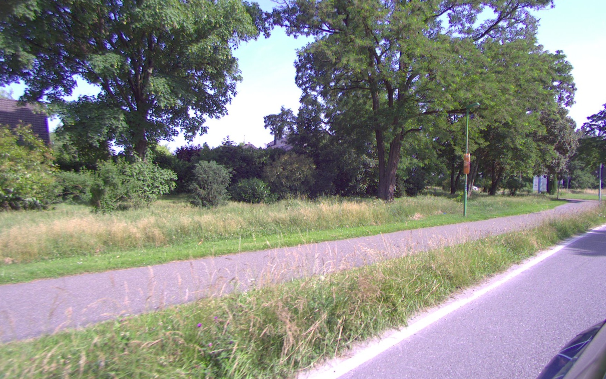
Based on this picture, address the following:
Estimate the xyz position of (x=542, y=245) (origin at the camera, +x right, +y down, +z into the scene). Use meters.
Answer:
(5.86, 1.31, 8.52)

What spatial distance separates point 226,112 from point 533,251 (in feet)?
51.7

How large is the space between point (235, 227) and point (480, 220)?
10446 millimetres

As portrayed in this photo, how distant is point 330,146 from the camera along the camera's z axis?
91.4ft

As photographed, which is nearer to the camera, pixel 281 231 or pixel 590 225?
pixel 281 231

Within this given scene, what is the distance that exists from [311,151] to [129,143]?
16.0m

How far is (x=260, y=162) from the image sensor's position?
28733 mm

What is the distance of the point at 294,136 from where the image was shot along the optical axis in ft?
100

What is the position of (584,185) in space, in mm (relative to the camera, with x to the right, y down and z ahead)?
(60031, -803, 74493)

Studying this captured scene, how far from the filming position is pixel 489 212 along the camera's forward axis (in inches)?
701

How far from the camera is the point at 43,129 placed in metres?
24.0

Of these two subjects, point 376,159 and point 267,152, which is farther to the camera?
point 267,152

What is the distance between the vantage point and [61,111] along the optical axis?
14257mm

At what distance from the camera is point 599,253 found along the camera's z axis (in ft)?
26.0

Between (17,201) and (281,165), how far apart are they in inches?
488

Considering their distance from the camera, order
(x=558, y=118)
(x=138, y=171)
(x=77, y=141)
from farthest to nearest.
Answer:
(x=558, y=118) > (x=77, y=141) > (x=138, y=171)

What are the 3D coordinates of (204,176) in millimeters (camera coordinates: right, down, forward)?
(-4246, -537, 14525)

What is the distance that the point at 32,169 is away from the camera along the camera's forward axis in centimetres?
1134

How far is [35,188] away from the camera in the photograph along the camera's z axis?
11.4 metres

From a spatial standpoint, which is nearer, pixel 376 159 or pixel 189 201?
pixel 189 201

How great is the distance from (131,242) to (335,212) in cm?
664

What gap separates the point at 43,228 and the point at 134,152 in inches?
463

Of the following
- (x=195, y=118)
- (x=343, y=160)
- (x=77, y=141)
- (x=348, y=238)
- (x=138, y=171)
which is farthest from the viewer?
(x=343, y=160)
